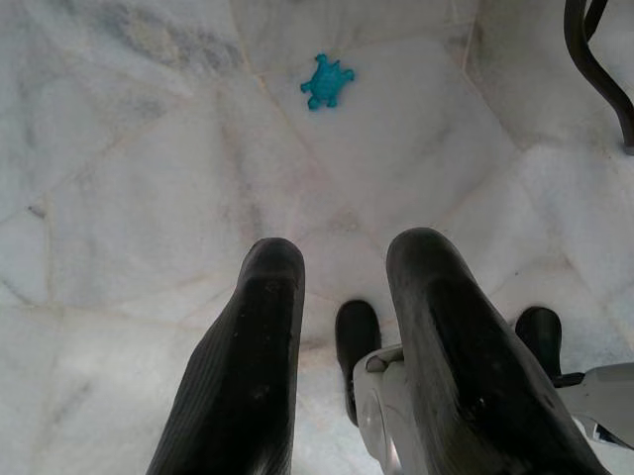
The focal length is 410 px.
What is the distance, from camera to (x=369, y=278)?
660mm

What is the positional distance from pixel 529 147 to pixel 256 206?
0.47m

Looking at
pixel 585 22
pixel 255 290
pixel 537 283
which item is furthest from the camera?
pixel 537 283

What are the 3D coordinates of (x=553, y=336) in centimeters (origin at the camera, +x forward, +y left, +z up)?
(63.3, -36.4, -15.7)

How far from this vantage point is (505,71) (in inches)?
26.94

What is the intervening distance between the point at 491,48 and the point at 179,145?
556mm

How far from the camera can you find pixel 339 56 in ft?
2.25

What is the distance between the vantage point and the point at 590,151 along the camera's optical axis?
67.7 cm

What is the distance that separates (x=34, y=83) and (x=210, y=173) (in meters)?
0.35

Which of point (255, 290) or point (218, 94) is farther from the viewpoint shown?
point (218, 94)

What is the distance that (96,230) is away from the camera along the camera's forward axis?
0.68 m

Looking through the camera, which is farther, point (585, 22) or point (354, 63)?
point (354, 63)

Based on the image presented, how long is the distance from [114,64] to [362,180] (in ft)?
1.54

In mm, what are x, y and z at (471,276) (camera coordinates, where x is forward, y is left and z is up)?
(86, -32, -8)

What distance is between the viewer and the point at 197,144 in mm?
679

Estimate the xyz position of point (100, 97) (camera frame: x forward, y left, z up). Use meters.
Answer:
(0.688, 0.379, 0.240)

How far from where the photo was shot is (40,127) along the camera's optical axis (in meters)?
0.69

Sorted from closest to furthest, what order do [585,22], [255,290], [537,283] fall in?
1. [255,290]
2. [585,22]
3. [537,283]

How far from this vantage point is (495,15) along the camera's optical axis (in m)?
0.69

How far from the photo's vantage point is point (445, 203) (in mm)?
667

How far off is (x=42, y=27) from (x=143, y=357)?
1.956 feet

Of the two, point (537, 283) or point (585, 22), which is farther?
point (537, 283)

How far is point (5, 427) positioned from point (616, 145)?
111.8cm
